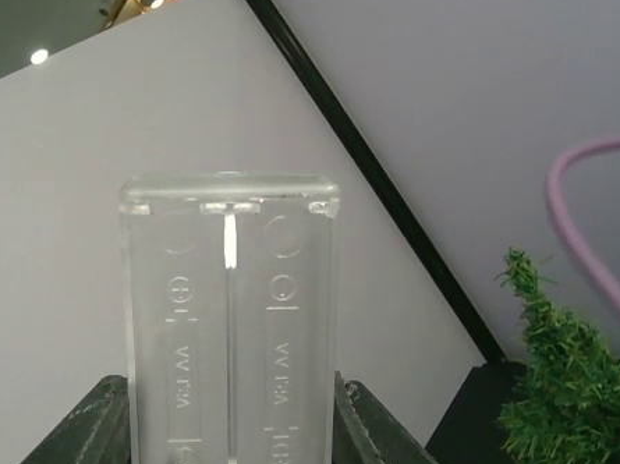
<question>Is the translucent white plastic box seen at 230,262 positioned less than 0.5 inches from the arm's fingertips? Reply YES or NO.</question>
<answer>NO</answer>
